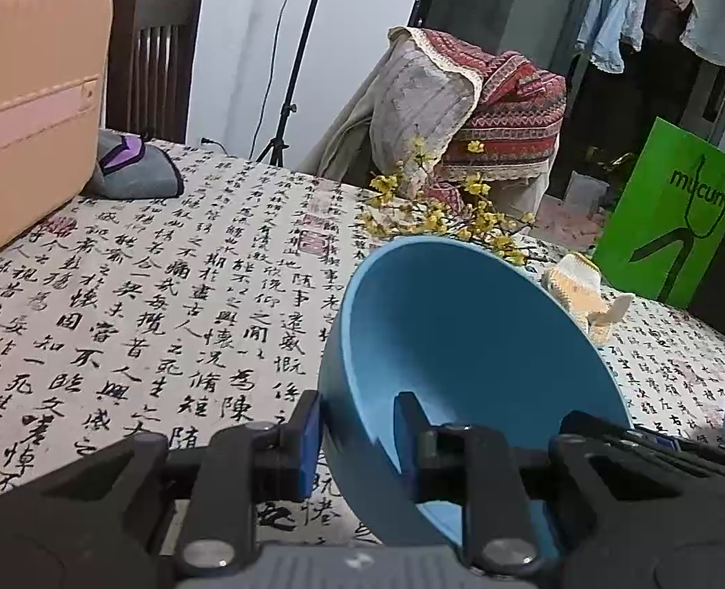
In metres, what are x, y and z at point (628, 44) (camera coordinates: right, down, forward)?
(1.496, -1.384, 2.355)

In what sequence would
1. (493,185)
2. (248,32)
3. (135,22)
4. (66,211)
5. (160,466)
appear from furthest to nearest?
(248,32) → (493,185) → (135,22) → (66,211) → (160,466)

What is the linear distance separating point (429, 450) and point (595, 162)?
3.94 meters

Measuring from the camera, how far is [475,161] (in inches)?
48.49

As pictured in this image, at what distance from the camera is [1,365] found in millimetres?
296

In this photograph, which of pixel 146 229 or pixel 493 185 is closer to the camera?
pixel 146 229

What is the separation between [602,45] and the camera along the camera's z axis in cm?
236.9

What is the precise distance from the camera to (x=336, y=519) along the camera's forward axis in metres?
0.29

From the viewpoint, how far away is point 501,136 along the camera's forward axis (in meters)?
1.20

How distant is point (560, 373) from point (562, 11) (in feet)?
7.33

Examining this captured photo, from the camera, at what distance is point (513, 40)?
1.98 metres

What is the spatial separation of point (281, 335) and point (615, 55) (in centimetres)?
279.9

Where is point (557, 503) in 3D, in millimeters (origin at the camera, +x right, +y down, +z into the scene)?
(36, 39, 86)

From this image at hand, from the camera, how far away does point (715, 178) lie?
2.159 ft

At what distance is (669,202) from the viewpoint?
68.3cm

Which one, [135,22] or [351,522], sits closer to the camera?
[351,522]

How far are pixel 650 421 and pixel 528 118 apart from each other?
0.93 m

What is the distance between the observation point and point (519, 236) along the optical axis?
32.28 inches

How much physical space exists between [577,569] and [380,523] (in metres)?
0.10

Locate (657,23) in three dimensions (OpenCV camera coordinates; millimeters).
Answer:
(1841, -1665, 2494)

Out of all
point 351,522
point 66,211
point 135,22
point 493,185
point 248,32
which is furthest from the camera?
point 248,32

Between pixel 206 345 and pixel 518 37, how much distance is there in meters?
2.11
